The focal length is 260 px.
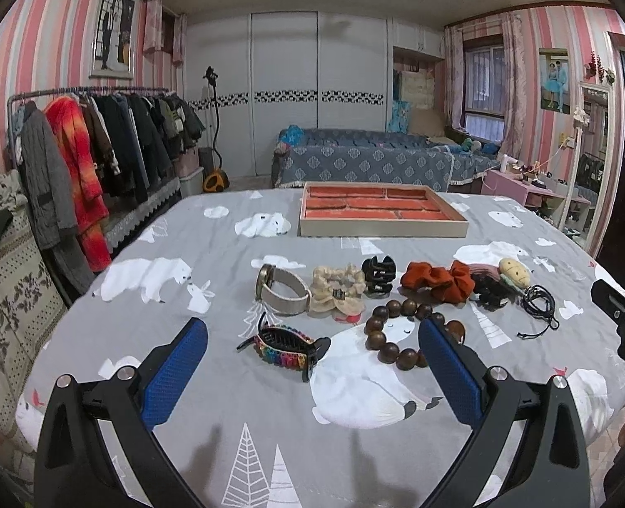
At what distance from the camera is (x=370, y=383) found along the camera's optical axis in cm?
21.3

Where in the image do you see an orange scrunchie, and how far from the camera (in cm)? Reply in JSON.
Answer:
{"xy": [437, 282], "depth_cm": 27.4}

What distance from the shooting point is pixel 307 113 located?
10.728 ft

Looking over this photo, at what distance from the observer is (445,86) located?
2.907 metres

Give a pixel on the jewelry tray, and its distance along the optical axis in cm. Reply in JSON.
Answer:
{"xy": [382, 227], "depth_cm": 45.0}

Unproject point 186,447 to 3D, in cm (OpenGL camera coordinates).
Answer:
(-10.2, -15.9, -14.7)

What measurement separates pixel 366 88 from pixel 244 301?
12.472ft

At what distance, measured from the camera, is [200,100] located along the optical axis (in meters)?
2.963

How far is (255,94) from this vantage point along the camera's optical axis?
3042 millimetres

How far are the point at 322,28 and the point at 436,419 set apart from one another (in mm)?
4060

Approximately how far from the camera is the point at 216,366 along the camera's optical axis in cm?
22.7

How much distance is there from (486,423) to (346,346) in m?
0.216

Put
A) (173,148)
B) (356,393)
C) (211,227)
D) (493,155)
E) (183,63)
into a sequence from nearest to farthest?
(356,393)
(211,227)
(173,148)
(493,155)
(183,63)

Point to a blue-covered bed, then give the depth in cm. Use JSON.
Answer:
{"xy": [377, 162], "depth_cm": 170.6}

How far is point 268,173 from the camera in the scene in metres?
3.675

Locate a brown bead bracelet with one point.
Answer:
(399, 336)

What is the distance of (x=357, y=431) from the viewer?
17.2 cm

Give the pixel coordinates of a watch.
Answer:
[278,288]

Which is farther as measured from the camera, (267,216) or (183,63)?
(183,63)

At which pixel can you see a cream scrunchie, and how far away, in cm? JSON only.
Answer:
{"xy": [337, 288], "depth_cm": 30.9}

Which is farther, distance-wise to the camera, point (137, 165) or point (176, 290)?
point (137, 165)

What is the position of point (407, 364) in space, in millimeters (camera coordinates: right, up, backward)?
(91, -106, -219)

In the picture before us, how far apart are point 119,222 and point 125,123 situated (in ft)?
2.243
